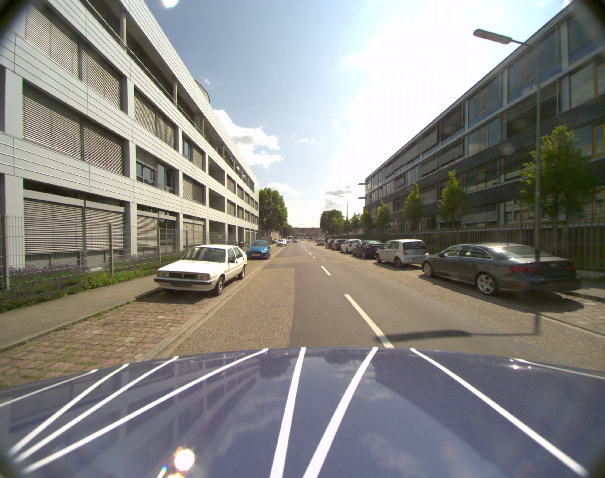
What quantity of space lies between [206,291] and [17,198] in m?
7.07

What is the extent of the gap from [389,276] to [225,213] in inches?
876

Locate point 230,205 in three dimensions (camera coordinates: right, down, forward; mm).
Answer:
(-10051, -4905, 29009)

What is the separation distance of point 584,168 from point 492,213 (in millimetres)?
12346

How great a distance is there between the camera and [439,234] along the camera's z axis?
1359 centimetres

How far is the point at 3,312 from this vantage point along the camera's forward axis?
4101 millimetres

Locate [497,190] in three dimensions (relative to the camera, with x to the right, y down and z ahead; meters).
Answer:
(16.74, -4.37, 18.37)

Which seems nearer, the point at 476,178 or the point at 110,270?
the point at 110,270

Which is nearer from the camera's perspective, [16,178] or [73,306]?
[73,306]

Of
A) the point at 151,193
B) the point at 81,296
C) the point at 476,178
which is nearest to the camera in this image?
the point at 81,296

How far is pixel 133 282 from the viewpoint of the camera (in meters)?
7.41

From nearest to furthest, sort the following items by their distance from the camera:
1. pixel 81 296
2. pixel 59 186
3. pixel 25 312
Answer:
1. pixel 25 312
2. pixel 81 296
3. pixel 59 186

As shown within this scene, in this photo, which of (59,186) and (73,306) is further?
(59,186)

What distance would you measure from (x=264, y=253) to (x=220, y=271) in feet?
30.8

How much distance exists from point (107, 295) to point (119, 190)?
698cm

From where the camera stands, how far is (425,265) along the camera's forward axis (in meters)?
8.48

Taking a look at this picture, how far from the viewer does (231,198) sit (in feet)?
93.9

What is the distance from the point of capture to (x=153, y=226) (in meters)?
13.4

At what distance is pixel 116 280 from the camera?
271 inches

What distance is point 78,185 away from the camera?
28.0 feet

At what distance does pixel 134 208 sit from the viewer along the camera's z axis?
1146 cm

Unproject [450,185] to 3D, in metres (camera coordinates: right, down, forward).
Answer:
(9.78, -3.71, 14.14)

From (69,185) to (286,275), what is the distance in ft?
30.1
